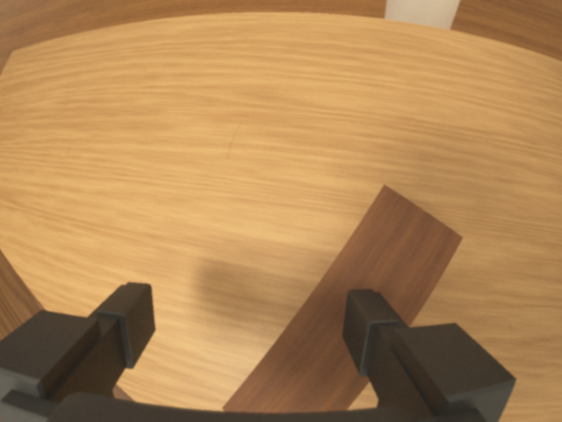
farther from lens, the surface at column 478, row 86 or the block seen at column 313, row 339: the surface at column 478, row 86
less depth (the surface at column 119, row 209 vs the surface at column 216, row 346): the surface at column 216, row 346
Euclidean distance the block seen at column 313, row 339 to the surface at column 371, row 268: 1.5 inches
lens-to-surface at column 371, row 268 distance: 5.4 inches
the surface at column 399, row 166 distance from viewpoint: 6.9 inches
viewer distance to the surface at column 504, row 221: 6.3 inches
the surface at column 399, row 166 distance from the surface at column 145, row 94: 6.9 inches
